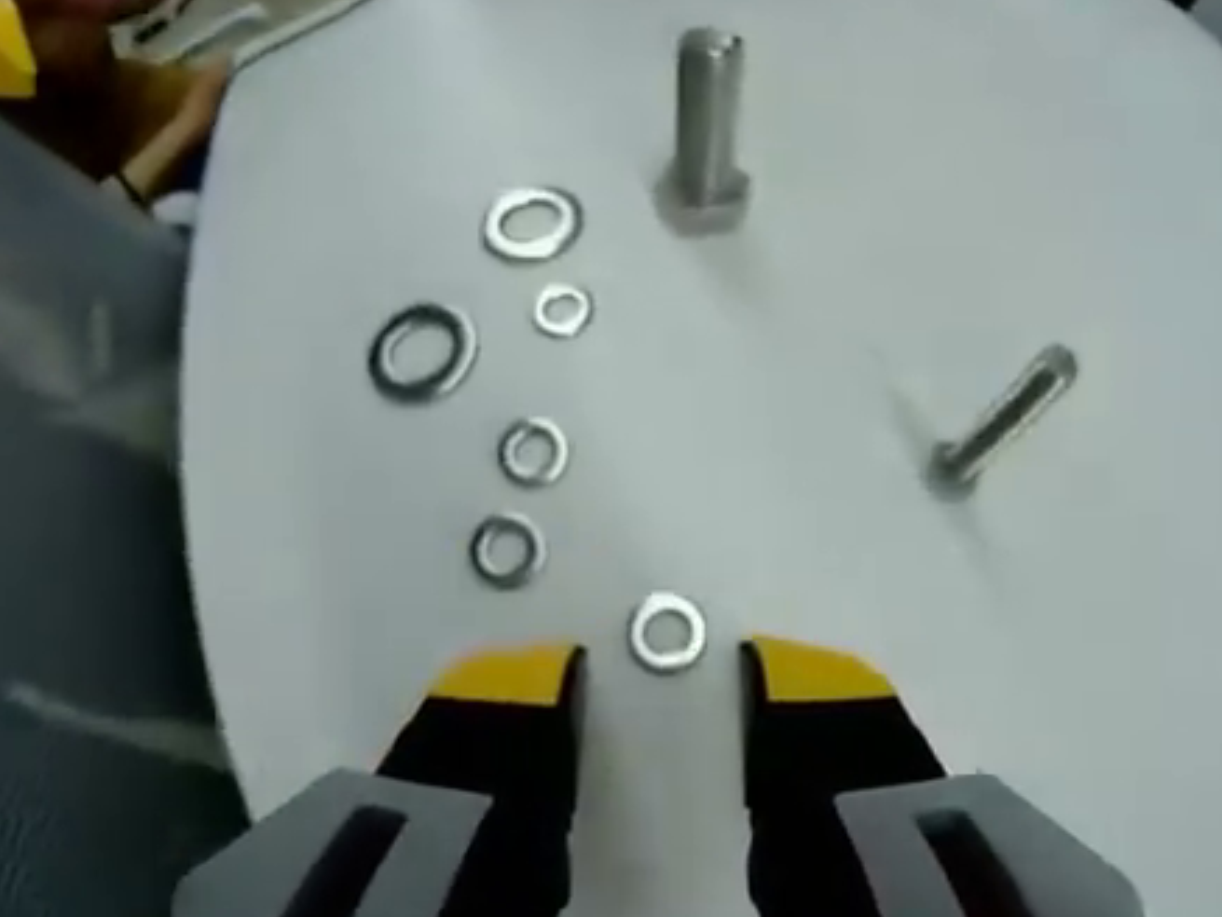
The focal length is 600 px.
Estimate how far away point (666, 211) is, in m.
0.201
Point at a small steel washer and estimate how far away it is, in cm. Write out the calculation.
Location: (672, 633)
Edge pixels: (627, 633), (706, 633)
Size in pixels = 706 - 627 = 79 px
Real size: about 1.8 cm
Distance from the camera = focal length * real size / size in pixels = 600 * 1.8 / 79 = 13.7 cm
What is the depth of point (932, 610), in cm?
13.0
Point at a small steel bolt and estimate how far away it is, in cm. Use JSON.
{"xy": [1008, 417], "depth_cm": 11.5}
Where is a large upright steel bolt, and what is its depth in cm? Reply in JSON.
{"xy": [703, 121], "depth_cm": 16.2}
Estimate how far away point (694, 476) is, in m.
0.152
